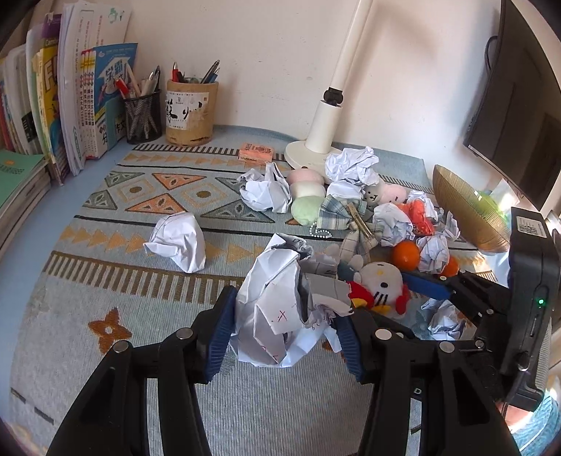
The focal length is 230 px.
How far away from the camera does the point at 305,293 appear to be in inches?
3.82

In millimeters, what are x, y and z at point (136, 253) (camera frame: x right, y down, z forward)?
(-144, 25, 191)

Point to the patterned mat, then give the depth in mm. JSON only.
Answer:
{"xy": [146, 192], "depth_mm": 259}

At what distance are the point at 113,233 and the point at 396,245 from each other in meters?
0.328

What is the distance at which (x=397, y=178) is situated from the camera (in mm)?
473

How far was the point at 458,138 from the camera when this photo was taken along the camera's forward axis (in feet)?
1.540

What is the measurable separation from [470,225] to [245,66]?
51.5 centimetres

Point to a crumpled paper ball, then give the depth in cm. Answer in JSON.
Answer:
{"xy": [281, 302], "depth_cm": 9.3}

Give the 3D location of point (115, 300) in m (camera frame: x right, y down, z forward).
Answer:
(-0.145, 0.062, 0.150)

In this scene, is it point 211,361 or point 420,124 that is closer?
point 211,361

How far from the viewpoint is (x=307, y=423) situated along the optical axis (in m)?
0.115

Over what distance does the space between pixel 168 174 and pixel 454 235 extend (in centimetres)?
44.0

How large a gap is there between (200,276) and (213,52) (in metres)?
0.416

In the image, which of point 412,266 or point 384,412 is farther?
point 412,266

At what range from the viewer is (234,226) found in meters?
0.249

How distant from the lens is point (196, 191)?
281mm

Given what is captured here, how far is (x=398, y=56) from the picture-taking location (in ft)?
1.107

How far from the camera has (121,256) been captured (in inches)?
7.21

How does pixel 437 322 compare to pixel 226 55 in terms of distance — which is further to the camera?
pixel 226 55
